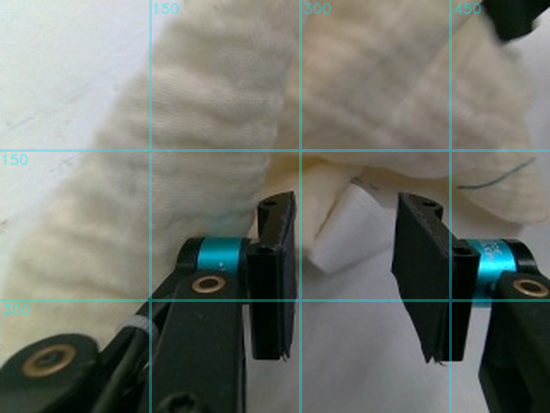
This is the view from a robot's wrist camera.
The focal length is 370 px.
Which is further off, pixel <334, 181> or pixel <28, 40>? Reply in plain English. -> Looking at pixel <334, 181> and pixel <28, 40>, the one further back is pixel <28, 40>.
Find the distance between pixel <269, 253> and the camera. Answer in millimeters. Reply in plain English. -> The distance from the camera to pixel <269, 253> is 70 mm.
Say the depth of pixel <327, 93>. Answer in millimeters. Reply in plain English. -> Measured from the camera, pixel <327, 93> is 108 mm away.
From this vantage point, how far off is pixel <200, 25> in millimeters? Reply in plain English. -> In this image, the depth of pixel <200, 25> is roughly 71 mm.
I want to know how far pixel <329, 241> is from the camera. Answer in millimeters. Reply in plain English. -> The distance from the camera to pixel <329, 241> is 117 mm.
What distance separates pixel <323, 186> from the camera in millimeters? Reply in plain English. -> In camera coordinates, pixel <323, 186> has a depth of 116 mm.
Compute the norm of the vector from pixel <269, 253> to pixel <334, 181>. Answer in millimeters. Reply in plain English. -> The vector from pixel <269, 253> to pixel <334, 181> has a length of 57 mm.
